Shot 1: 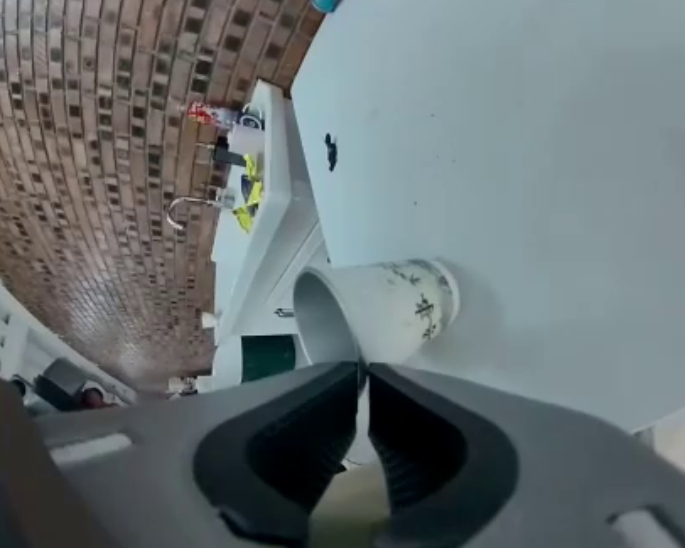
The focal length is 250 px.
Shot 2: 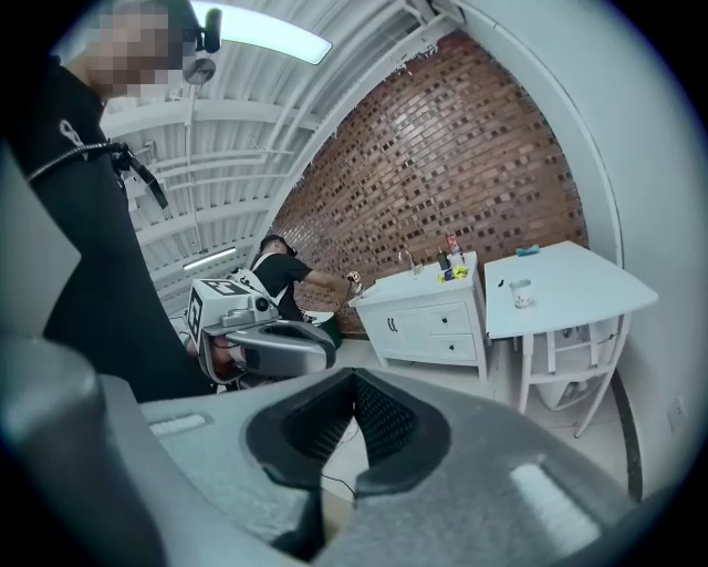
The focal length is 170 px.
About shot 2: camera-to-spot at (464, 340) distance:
0.946 m
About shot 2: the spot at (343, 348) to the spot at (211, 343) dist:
2.485 m
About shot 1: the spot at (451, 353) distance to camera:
0.172 m
